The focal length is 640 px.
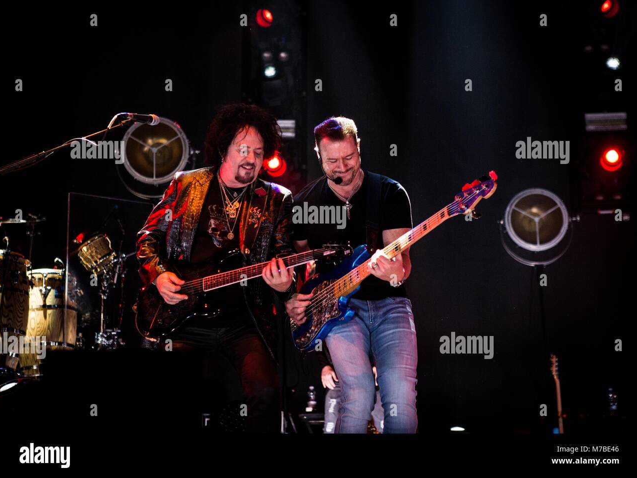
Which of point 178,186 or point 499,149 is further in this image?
point 499,149

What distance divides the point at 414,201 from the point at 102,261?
2.97 meters

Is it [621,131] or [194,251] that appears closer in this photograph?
[194,251]

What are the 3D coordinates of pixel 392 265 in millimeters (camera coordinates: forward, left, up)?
(3664, -426, -151)

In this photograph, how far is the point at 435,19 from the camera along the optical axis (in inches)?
238

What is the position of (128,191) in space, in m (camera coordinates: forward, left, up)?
(6.25, 1.87, 0.46)

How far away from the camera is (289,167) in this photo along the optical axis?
5.61 metres

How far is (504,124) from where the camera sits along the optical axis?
235 inches

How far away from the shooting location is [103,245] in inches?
231

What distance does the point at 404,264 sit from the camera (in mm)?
3984

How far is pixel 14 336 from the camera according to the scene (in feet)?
17.5

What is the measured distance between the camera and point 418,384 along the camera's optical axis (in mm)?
6073

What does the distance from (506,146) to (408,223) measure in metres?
2.40

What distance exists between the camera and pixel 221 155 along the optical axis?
14.4 ft

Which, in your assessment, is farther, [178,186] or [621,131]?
[621,131]

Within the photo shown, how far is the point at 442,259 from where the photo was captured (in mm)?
6116

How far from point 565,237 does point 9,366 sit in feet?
16.2

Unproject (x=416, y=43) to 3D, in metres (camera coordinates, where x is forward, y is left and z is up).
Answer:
(6.02, -0.93, 1.85)

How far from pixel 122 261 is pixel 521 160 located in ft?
12.8

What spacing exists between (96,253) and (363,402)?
3333 mm

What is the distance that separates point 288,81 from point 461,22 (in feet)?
5.72
